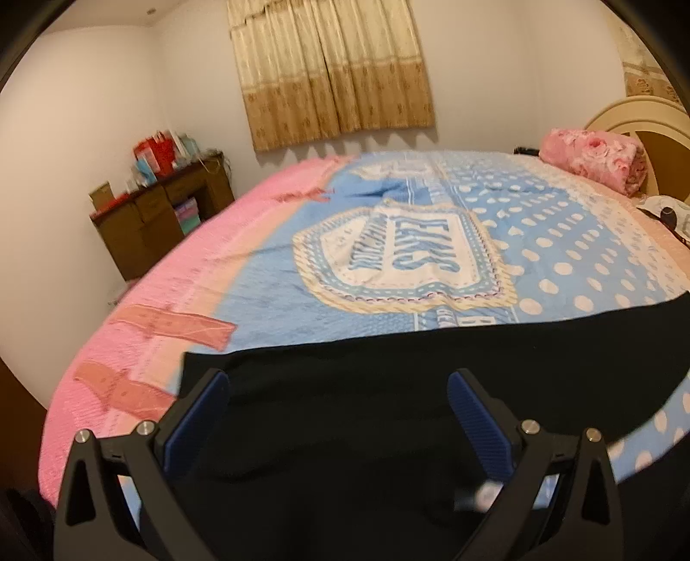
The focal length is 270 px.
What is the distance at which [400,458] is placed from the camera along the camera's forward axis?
0.492 feet

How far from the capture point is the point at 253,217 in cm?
53.3

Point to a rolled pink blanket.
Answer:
(595, 160)

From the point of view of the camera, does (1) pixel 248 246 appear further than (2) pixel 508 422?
Yes

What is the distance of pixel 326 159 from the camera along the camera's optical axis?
114.3 cm

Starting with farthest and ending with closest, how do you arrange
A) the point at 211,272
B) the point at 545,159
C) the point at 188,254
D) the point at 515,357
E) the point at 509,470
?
the point at 545,159 → the point at 188,254 → the point at 211,272 → the point at 515,357 → the point at 509,470

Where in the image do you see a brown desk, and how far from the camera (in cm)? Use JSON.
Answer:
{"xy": [160, 216], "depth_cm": 139.3}

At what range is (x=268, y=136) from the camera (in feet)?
6.047

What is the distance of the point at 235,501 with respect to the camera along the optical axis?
13.2 cm

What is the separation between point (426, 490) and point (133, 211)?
181.0 centimetres

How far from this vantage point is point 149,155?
1.517 metres

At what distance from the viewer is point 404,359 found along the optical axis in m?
0.223

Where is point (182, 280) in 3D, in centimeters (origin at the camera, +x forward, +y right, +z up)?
(36.9, -24.7, 2.4)

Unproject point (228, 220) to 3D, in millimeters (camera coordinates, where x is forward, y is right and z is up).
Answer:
(540, -244, 167)

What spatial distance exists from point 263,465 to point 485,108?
2360mm

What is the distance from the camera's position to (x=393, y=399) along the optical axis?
19.5 cm

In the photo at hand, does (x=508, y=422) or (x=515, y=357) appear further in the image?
(x=515, y=357)

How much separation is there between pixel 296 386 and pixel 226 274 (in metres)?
0.237

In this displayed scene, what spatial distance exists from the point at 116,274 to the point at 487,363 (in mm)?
2264
